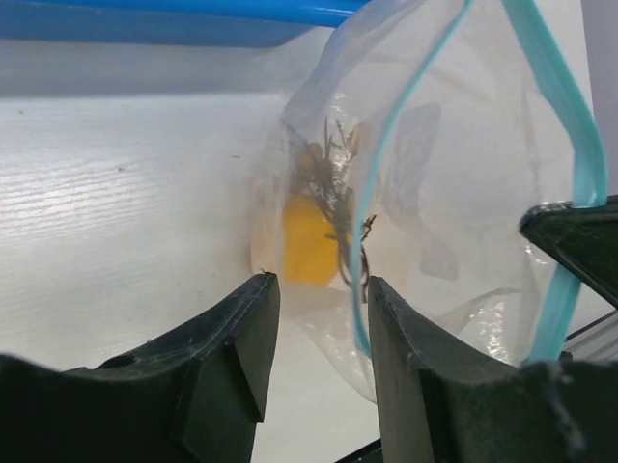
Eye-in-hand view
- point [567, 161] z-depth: 17.3 cm
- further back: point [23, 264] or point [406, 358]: Point [23, 264]
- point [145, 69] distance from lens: 33.7 cm
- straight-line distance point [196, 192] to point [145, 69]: 10.2 cm
